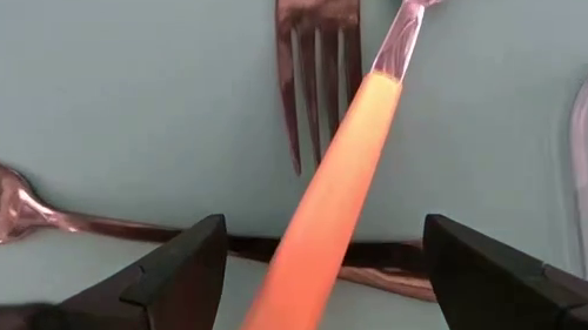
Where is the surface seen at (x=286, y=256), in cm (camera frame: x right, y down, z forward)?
(-0.2, 2.2, 9.1)

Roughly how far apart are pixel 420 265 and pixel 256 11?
9.6cm

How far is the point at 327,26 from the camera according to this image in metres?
0.12

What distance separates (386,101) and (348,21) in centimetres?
3.0

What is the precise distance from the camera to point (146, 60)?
11.3 centimetres

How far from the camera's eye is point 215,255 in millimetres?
91

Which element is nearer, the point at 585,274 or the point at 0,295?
the point at 0,295

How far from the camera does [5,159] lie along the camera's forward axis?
109 millimetres

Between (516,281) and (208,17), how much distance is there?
0.10m

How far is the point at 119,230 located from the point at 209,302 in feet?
0.15

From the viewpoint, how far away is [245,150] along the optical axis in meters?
0.12

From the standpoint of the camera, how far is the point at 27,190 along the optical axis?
0.362 ft

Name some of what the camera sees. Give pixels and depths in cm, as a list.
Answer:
- dark metal fork [318,5]: 11.9 cm
- orange fork [322,219]: 9.4 cm

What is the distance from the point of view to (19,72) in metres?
0.11

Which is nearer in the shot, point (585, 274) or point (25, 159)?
point (25, 159)

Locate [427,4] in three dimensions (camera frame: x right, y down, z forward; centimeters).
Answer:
(4.2, -5.1, 12.3)

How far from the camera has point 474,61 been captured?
0.410 ft
